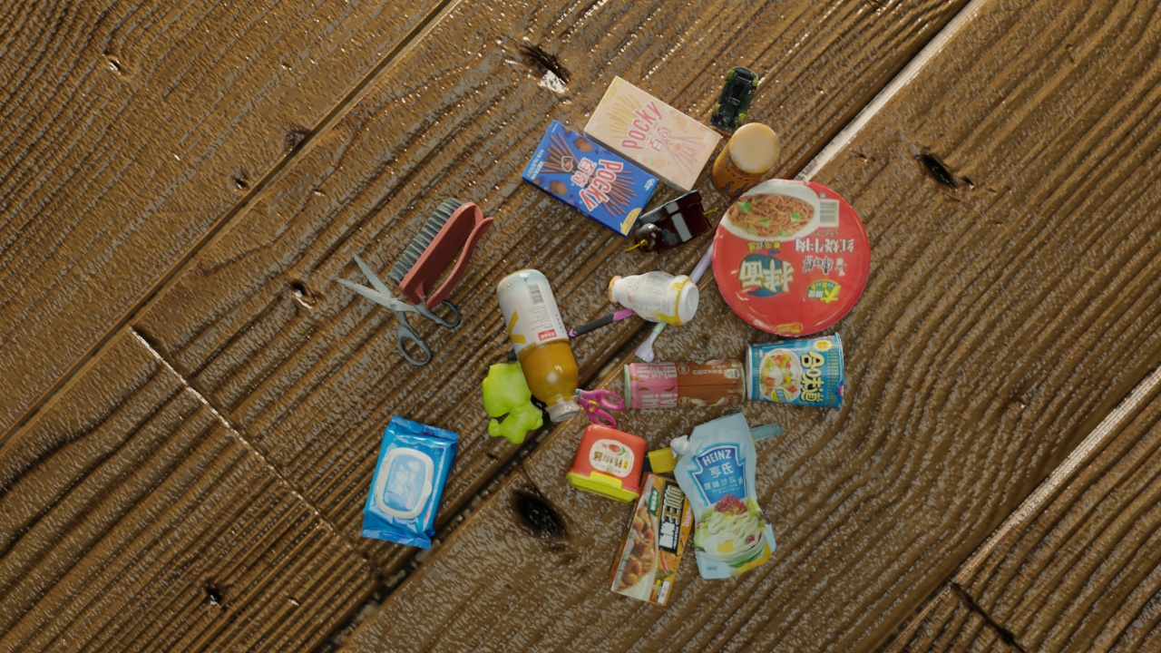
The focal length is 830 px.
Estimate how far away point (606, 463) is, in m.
0.990
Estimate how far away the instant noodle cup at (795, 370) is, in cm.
102.4
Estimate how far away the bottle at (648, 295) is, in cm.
103.1
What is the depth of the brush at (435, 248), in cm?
104.0
